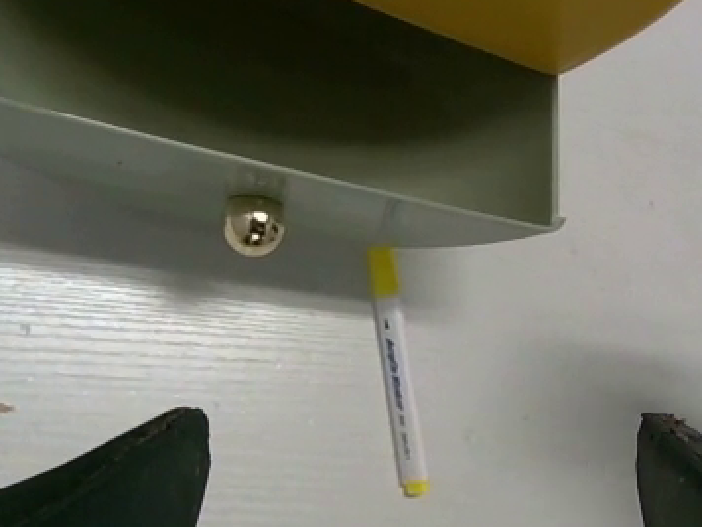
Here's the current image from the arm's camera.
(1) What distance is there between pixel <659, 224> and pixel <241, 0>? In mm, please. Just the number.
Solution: 269
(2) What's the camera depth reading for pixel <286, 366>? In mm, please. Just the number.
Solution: 338
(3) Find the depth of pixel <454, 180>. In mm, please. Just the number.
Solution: 325
